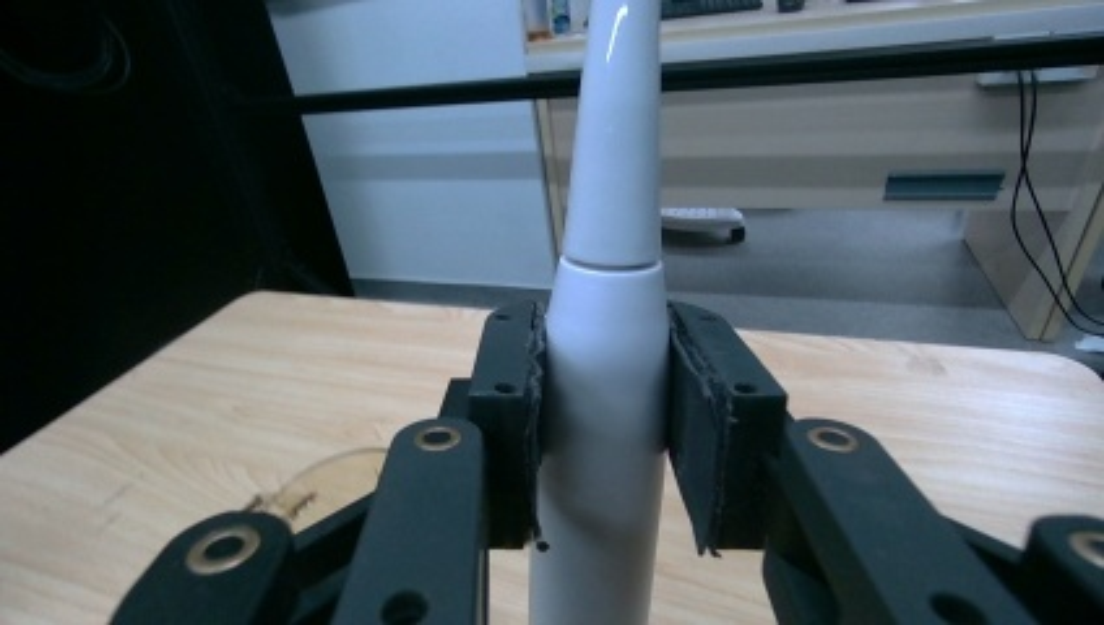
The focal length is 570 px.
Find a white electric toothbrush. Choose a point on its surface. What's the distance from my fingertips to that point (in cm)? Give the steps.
Where the fingertips would meet: pixel (595, 345), depth ≈ 11.2 cm
White electric toothbrush: pixel (600, 483), depth ≈ 9.4 cm
Forward = object depth - fingertip depth = 9.4 - 11.2 = -1.8 cm
Right of the fingertips ≈ -0.1 cm
Down from the fingertips ≈ 2.2 cm
Total distance = sqrt(forward^2 + right^2 + down^2) = sqrt((-1.8)^2 + (-0.1)^2 + 2.2^2) = 2.8 cm
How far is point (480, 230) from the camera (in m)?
1.593
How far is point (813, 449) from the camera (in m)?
0.068
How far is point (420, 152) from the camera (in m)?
1.530
